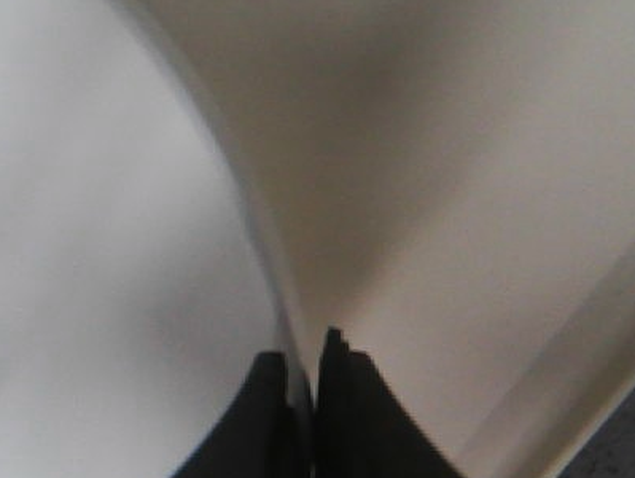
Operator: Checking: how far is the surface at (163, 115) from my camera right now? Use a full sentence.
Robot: In camera coordinates, the surface at (163, 115) has a depth of 13.9 cm.
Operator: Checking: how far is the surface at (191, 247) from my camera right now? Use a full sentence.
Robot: In camera coordinates, the surface at (191, 247) has a depth of 14.1 cm.
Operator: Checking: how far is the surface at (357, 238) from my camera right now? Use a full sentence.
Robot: In camera coordinates, the surface at (357, 238) has a depth of 19.7 cm.
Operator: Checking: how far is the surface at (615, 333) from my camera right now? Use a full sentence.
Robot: In camera coordinates, the surface at (615, 333) has a depth of 19.0 cm.
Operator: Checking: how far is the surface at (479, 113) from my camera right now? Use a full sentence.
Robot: In camera coordinates, the surface at (479, 113) has a depth of 19.0 cm.
